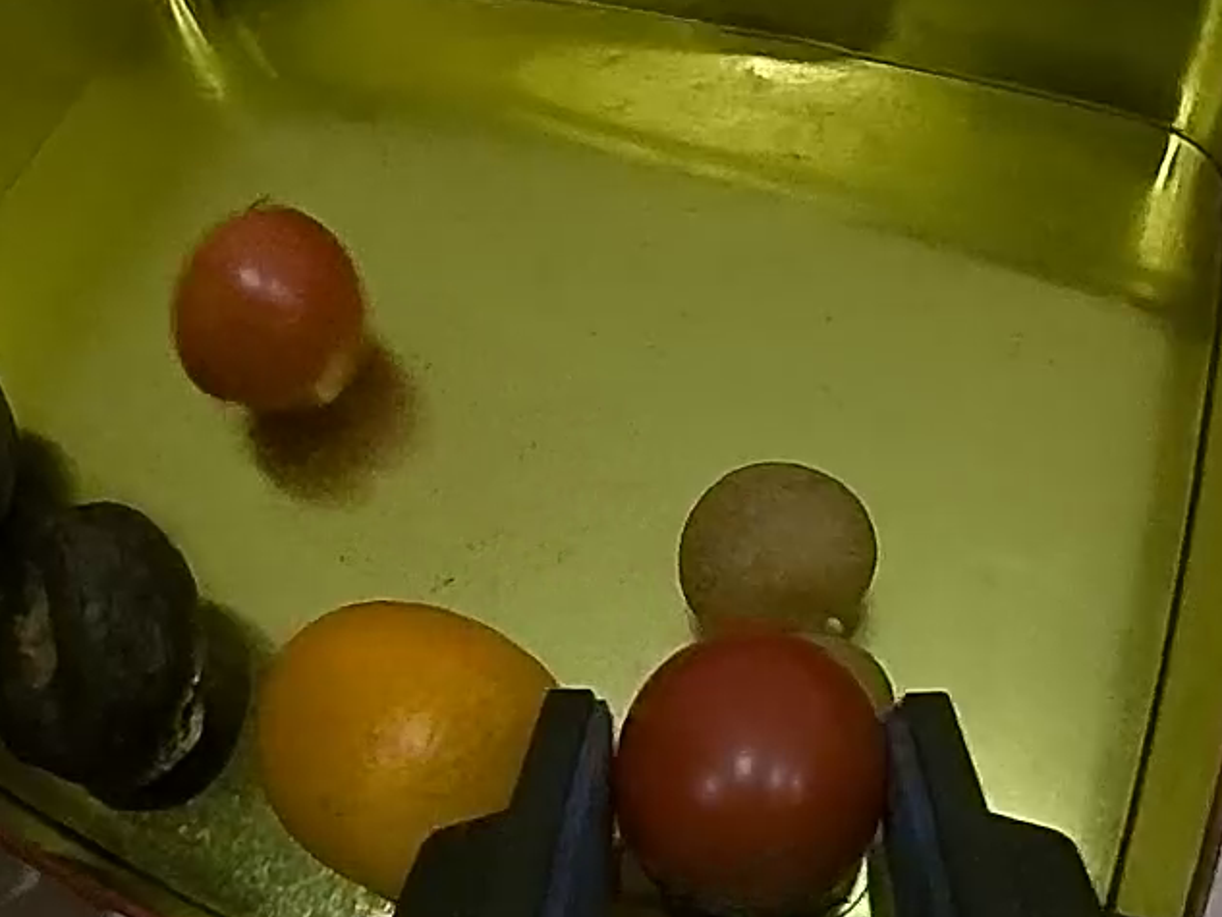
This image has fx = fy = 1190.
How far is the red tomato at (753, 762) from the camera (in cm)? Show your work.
True span ~ 2.7 cm
Opposite edges: (721, 906), (782, 633)
Span in the image = sqrt((782 - 721)**2 + (906 - 633)**2) = 280 px
Distance from the camera = focal length * true span / span in the image = 1190 * 2.7 / 280 = 11.5 cm
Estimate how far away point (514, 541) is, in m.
0.17
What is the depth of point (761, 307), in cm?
19.1
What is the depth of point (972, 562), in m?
0.17
